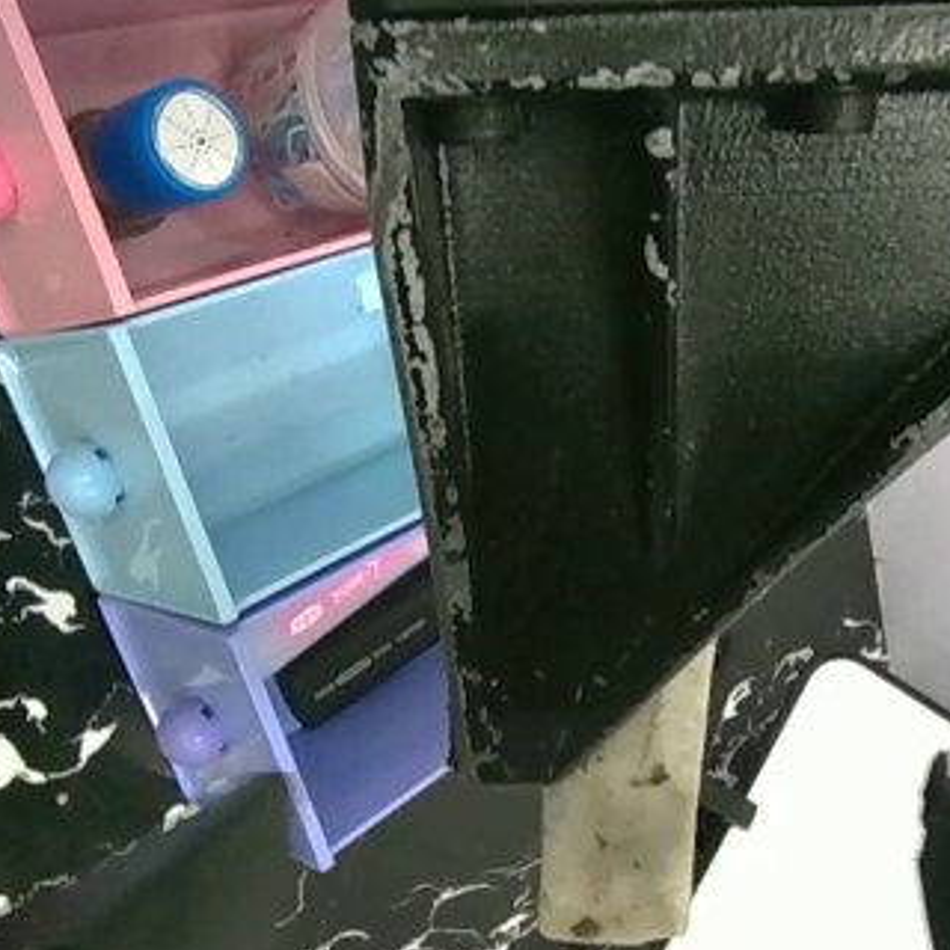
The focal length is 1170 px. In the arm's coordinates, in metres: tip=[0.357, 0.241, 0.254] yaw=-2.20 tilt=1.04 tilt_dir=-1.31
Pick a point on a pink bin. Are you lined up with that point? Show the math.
Pink bin: pixel (57, 25)
Where the gripper would land, going straight down: (600, 799)
Offset right in the image ~ 0.029 m (measured parallel to the ground, though from here the point appears left of the landing spot)
Offset up in the image ~ 0.159 m
Image right, in the arm's axes = (cos(yaw), sin(yaw)) = (cos(-2.20), sin(-2.20)) = (-0.589, -0.808)
Image up, in the arm's axes = (-sin(yaw), cos(yaw)) = (0.808, -0.589)
Move = offset right * image right + offset up * image up = 0.029 * (-0.589, -0.808) + 0.159 * (0.808, -0.589) = (0.111, -0.117) m
New position = tip + move = (0.357, 0.241) + (0.111, -0.117) = (0.468, 0.124) m
Distance to move = sqrt(0.111**2 + (-0.117)**2) = 0.161 m
Lined up (within 0.02 m)? 0.161 >= 0.02, so no
